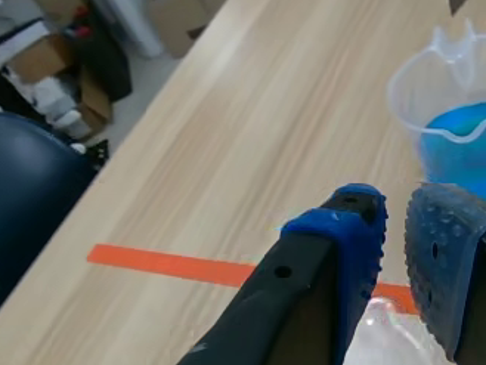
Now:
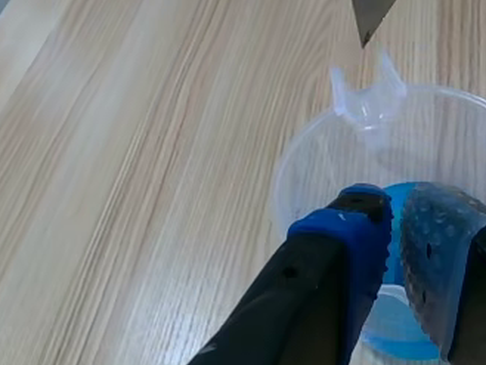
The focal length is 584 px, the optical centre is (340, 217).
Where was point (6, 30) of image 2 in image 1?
[230, 12]
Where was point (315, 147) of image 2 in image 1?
[416, 70]
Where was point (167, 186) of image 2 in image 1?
[328, 111]
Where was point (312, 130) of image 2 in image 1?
[415, 60]
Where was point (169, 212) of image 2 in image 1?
[328, 126]
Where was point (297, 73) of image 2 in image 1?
[424, 43]
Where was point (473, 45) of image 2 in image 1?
out of view
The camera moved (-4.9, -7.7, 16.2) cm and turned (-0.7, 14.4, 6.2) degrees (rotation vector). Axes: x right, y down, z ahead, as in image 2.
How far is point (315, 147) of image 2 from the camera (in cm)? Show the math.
In image 1: (416, 70)
Lens distortion: small
With the camera's turn undone = (416, 70) rotated by (0.7, -14.4, -6.2) degrees = (252, 63)
Disparity in y = 63 - 147 = -84 px
Pixels from centre = 63 - 217 = -154 px
Depth = (focal length * move down - pixels from centre * move ahead) / disparity = (584 * (-7.7) - (-154) * 16.2) / (-84) = (-4496.8 - (-2494.8)) / (-84) = -2002 / (-84) = 23.8 cm
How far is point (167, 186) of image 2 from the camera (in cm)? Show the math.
In image 1: (328, 111)
Lens distortion: small
With the camera's turn undone = (328, 111) rotated by (0.7, -14.4, -6.2) degrees = (165, 109)
Disparity in y = 109 - 186 = -77 px
Pixels from centre = 109 - 217 = -108 px
Depth = (focal length * move down - pixels from centre * move ahead) / disparity = (584 * (-7.7) - (-108) * 16.2) / (-77) = (-4496.8 - (-1749.6)) / (-77) = -2747.2 / (-77) = 35.7 cm
